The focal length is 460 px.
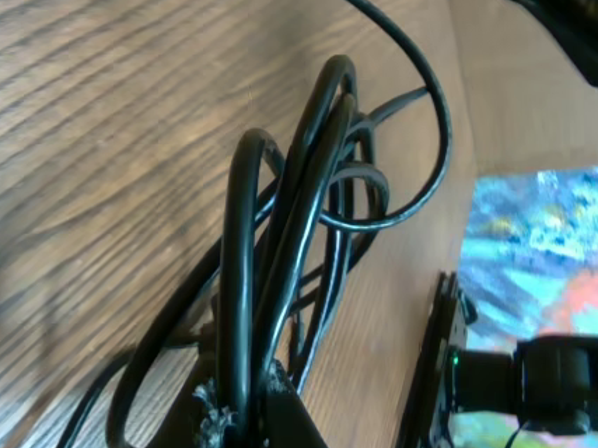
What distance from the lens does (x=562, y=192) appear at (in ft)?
3.135

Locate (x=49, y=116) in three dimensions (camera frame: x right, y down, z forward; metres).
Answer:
(-0.089, -0.038, 0.153)

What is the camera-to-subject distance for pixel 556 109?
850 mm

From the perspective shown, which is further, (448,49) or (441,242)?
(448,49)

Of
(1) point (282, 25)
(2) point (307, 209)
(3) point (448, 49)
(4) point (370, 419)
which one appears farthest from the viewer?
(3) point (448, 49)

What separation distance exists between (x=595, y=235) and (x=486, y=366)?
654 millimetres

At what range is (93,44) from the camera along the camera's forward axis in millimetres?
171

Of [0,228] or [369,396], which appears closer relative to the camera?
[0,228]

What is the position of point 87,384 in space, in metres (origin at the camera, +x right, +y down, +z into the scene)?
(-0.078, 0.060, 0.161)

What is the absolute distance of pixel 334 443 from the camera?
333mm

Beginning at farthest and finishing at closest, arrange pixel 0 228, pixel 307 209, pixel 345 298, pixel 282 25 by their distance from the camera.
pixel 345 298 → pixel 282 25 → pixel 0 228 → pixel 307 209

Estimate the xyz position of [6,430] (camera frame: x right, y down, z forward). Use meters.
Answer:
(-0.093, 0.066, 0.135)

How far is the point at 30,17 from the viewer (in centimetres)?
14.8

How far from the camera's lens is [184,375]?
0.673 feet

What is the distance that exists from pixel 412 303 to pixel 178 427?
47.8 centimetres

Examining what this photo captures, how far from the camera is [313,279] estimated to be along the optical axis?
0.319m

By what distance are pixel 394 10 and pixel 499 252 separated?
721 millimetres

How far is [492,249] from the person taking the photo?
1080mm

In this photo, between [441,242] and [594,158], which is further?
[594,158]

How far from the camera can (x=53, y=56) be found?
15.6cm

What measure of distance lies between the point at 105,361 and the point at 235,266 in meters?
0.123

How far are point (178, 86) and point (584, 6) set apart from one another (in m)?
0.172

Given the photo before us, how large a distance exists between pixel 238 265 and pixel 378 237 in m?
0.373
